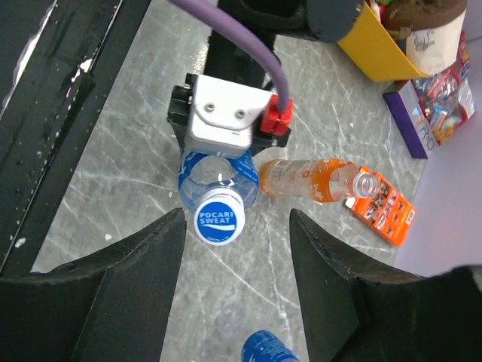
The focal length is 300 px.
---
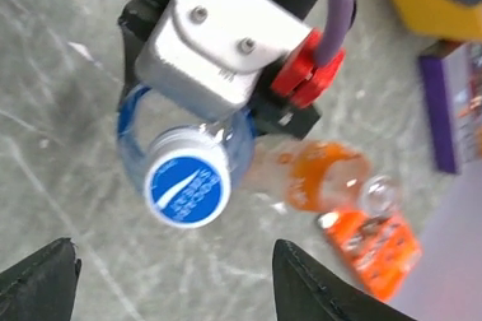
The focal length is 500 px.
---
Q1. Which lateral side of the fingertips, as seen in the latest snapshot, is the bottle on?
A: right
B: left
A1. A: right

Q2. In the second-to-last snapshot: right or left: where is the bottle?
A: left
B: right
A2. B: right

